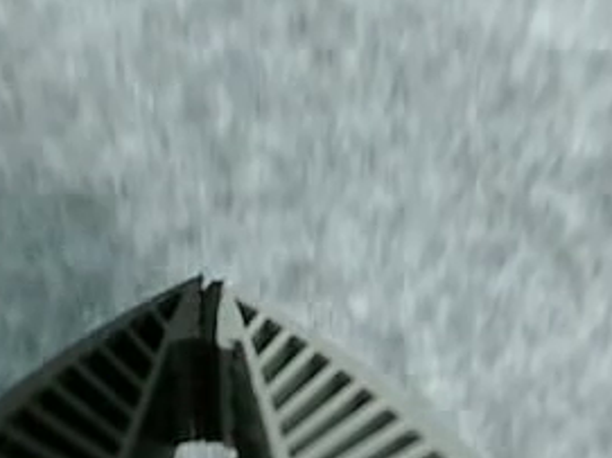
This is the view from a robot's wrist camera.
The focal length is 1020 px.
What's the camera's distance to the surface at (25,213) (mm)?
About 149 mm.

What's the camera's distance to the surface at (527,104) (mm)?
About 152 mm.

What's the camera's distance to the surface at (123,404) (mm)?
About 107 mm.

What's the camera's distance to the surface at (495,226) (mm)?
About 151 mm.

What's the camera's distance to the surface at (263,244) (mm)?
About 149 mm.

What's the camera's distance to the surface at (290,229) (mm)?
About 150 mm.

